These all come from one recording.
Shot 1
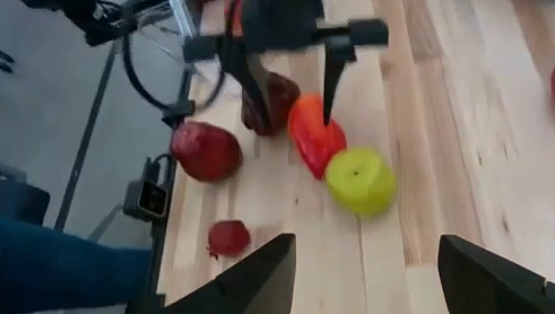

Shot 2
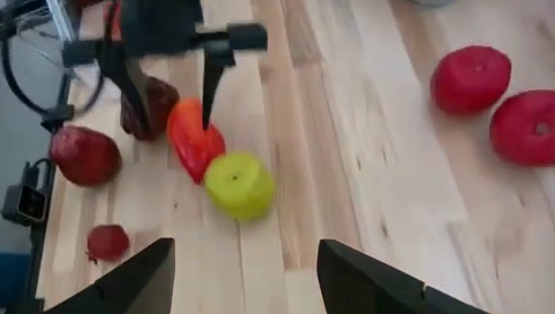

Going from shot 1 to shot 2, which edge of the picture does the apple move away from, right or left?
right

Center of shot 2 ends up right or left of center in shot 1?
right

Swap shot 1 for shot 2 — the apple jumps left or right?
left

